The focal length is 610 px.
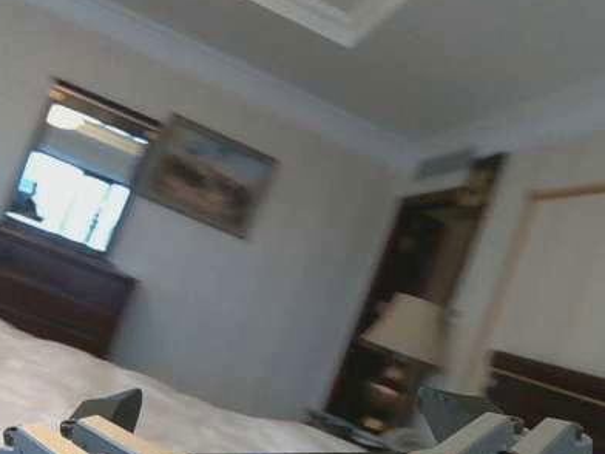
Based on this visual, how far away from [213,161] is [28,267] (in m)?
1.474

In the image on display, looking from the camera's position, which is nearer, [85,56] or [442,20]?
[442,20]

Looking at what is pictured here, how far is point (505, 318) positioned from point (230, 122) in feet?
7.794

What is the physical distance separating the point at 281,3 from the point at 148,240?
1.770m

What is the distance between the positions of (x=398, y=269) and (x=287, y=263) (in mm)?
796

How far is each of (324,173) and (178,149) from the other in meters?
1.085

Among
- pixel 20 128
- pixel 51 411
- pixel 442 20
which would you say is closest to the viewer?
pixel 51 411

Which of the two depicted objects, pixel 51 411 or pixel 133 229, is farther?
pixel 133 229

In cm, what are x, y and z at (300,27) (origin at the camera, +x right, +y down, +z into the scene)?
(-2.1, -112.6, 352.5)

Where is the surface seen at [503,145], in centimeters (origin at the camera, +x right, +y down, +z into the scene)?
(110.8, -44.5, 352.2)

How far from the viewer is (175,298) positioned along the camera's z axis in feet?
13.688

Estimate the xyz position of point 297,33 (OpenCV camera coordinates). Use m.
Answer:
(-0.040, -1.125, 3.631)

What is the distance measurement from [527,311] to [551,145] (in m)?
0.859

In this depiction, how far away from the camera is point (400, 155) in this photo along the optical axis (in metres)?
4.743

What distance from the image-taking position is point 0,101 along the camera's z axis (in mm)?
3915

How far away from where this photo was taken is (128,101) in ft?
13.702

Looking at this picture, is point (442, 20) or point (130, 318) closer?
point (442, 20)

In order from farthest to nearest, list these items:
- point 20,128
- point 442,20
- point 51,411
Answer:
point 20,128 → point 442,20 → point 51,411

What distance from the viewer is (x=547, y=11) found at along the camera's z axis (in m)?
2.651

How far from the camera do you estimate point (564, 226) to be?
2817 mm

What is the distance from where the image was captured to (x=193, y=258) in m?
4.234

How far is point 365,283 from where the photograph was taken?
15.091ft

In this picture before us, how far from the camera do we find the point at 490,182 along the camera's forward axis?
350.5cm
